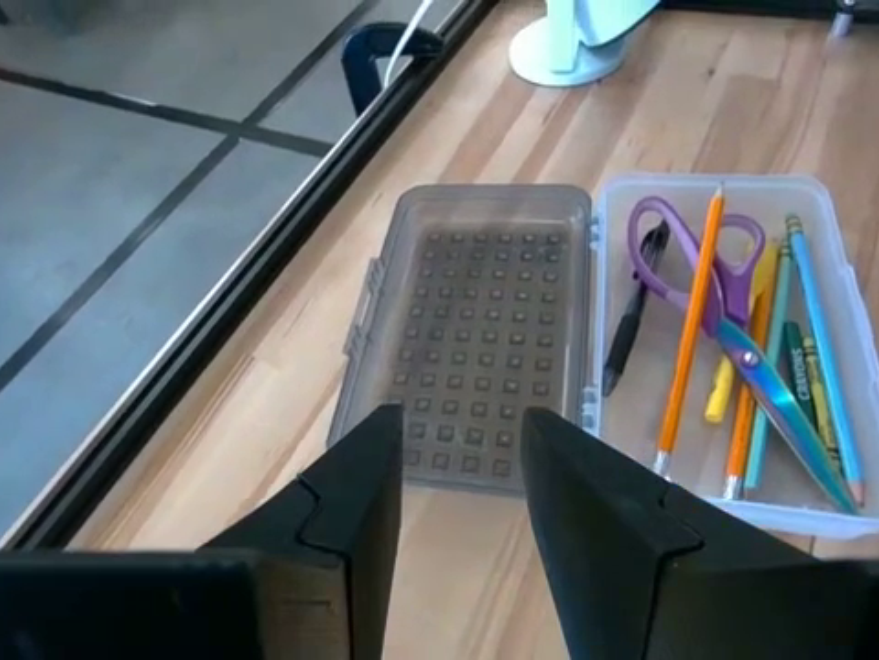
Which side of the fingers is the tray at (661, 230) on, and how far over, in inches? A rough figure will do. Right 6 inches.
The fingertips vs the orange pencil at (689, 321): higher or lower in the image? Lower.
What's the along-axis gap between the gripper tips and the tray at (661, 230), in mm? Approx. 296 millimeters.
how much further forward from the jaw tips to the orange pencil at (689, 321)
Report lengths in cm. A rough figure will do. Approx. 21 centimeters.
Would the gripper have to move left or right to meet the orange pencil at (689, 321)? Right.
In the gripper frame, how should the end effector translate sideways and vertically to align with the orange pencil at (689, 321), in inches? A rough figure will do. Right 5 inches, then down 2 inches.
